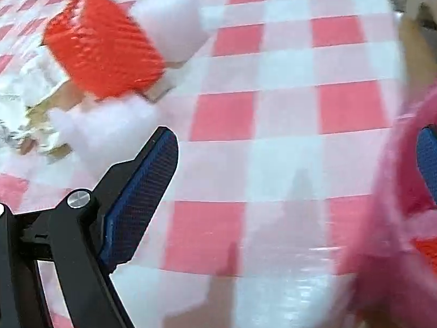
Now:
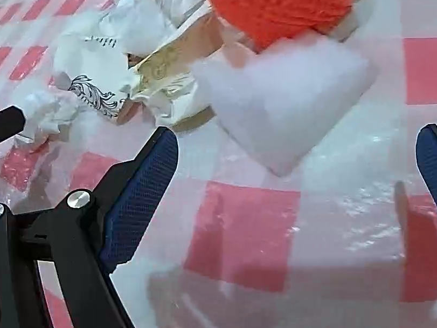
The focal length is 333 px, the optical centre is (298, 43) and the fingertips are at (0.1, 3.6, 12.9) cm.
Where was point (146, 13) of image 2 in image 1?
[35, 78]
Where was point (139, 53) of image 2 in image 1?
[33, 105]
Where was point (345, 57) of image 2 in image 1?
[143, 109]
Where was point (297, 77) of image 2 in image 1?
[109, 124]
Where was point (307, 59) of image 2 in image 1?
[119, 111]
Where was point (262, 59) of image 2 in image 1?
[95, 110]
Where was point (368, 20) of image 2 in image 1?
[181, 81]
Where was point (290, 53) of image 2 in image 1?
[111, 107]
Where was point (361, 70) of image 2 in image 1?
[151, 118]
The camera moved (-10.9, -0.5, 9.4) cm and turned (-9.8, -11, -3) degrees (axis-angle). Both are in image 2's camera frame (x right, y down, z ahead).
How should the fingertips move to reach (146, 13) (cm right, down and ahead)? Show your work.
In image 1: (35, 78)
Lens distortion: too large to triangulate
Depth ≈ 21.7 cm
Right of the camera ≈ -10.7 cm
Down from the camera ≈ -2.1 cm
Offset = (right, down, depth) − fingertips = (-10.7, -2.1, 21.7) − (0.1, 3.6, 12.9) = (-10.8, -5.7, 8.8) cm
Would the fingertips close on that exact spot? no
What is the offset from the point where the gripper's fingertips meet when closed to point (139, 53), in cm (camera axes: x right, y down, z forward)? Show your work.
In image 1: (33, 105)
Lens distortion: too large to triangulate
Depth ≈ 22.1 cm
Right of the camera ≈ -11.5 cm
Down from the camera ≈ 0.7 cm
Offset = (right, down, depth) − fingertips = (-11.5, 0.7, 22.1) − (0.1, 3.6, 12.9) = (-11.6, -2.9, 9.2) cm
Would the fingertips close on that exact spot? no
